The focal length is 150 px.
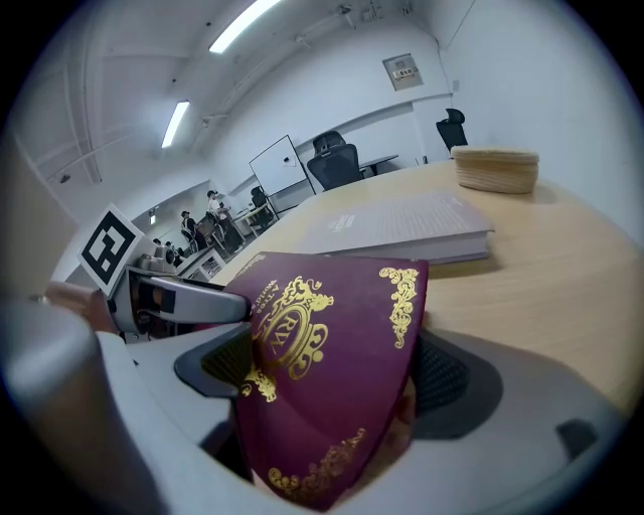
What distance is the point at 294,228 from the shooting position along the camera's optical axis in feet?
1.576

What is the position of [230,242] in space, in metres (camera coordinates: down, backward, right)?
(-0.319, -3.985, -2.812)

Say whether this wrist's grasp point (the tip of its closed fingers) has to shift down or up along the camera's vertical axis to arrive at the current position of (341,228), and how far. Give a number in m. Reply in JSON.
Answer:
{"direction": "up", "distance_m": 0.093}

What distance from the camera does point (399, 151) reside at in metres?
2.077

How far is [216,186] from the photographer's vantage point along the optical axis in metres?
3.788

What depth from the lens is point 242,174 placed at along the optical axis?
3276mm

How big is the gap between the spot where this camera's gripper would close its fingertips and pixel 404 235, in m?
0.130

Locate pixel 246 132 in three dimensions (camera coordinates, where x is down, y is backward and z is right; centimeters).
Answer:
(-263.5, -252.6, -176.0)

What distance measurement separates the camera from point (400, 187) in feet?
1.416

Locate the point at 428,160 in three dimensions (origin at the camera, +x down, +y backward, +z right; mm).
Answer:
(-1501, -1942, 1615)

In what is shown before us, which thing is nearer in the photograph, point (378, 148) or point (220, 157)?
point (378, 148)

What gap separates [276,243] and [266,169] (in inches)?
125.67

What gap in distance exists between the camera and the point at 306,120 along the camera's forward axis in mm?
2142

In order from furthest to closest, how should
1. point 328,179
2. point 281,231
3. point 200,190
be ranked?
point 200,190 → point 328,179 → point 281,231

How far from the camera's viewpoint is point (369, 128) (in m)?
2.014

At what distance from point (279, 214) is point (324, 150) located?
273.7cm

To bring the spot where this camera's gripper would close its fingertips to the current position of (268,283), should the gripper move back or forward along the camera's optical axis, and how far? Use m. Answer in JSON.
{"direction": "forward", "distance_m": 0.042}

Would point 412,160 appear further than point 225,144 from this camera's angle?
No

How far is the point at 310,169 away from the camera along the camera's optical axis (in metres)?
1.405

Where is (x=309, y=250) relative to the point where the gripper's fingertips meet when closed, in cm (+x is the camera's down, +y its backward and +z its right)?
(-5.7, -11.0, -1.9)

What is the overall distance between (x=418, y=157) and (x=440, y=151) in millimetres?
374

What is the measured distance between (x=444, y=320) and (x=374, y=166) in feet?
7.944

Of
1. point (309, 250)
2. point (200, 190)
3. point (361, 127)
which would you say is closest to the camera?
point (309, 250)

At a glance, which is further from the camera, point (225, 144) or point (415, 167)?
point (225, 144)

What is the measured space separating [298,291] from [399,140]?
9.435 ft

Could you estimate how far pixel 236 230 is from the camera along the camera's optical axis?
4000mm

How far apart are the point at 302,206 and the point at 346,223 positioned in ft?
1.855
